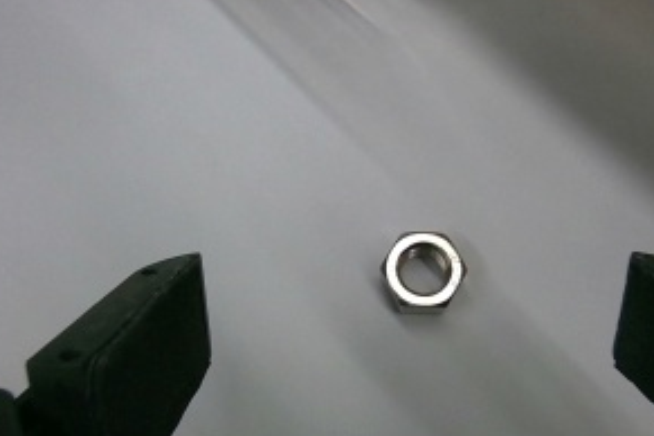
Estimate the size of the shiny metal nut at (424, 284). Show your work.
Physical size ≈ 2.2 cm
Opposite edges: (424, 232), (424, 313)
Size in the image = 313 - 232 = 81 px
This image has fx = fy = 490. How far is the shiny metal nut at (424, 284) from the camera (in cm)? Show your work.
Depth = focal length · physical size / size in the image = 490 · 2.2 / 81 = 13.3 cm
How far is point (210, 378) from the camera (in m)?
0.137
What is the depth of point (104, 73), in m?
0.170
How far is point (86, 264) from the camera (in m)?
0.149
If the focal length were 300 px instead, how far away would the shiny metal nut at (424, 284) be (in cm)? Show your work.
Depth = focal length · physical size / size in the image = 300 · 2.2 / 81 = 8.1 cm
